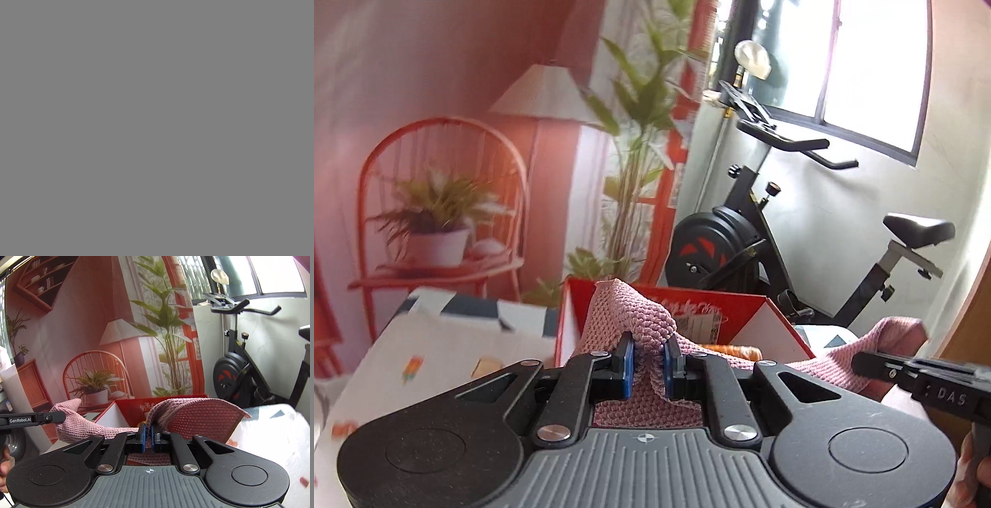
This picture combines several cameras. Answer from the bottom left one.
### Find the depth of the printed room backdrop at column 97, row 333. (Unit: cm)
73.1 centimetres

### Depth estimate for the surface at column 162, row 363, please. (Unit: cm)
86.9 centimetres

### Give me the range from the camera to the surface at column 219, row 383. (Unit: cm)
114.7 centimetres

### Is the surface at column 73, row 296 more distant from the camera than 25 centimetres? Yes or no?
yes

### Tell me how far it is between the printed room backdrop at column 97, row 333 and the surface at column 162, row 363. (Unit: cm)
43.0 centimetres

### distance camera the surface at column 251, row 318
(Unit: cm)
83.1 centimetres

